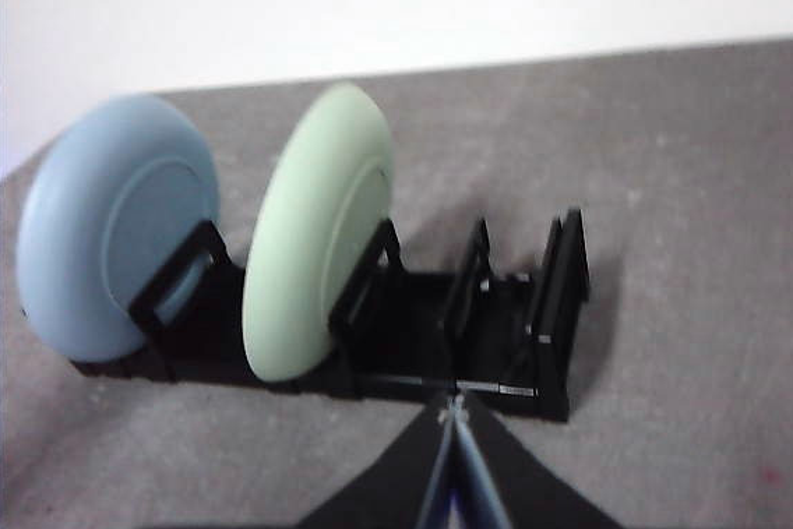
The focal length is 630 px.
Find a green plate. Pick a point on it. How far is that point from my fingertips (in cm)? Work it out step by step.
Where the fingertips would meet: at (454, 406), depth ≈ 13.4 cm
Green plate: at (316, 274), depth ≈ 35.5 cm
Ahead = object depth − fingertip depth = 35.5 − 13.4 = 22.1 cm
Right of the fingertips ≈ -7.8 cm
Down from the fingertips ≈ -3.2 cm
Distance = √(ahead² + right² + down²) = √(22.1² + (-7.8)² + (-3.2)²) = 23.7 cm
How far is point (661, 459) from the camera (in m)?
0.362
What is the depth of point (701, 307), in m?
0.434
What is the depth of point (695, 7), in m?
0.684
